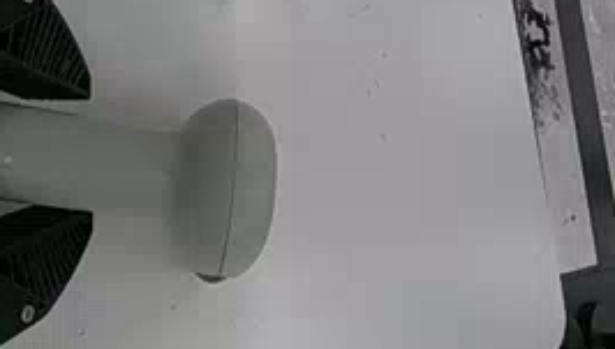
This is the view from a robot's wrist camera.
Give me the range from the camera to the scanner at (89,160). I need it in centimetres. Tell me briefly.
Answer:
Somewhere near 15.6 cm.
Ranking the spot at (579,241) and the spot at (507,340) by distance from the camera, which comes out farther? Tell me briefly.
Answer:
That would be the spot at (579,241).
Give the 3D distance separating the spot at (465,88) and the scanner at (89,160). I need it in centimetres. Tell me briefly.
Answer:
Best guess: 32.8 cm.
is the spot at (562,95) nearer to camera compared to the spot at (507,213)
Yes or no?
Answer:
No
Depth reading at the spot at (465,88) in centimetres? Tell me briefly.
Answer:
I'd say 41.2 cm.
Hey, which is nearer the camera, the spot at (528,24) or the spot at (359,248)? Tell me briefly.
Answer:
The spot at (359,248) sits closer.
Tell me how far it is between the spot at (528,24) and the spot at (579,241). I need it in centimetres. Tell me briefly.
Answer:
It's about 99.0 cm.
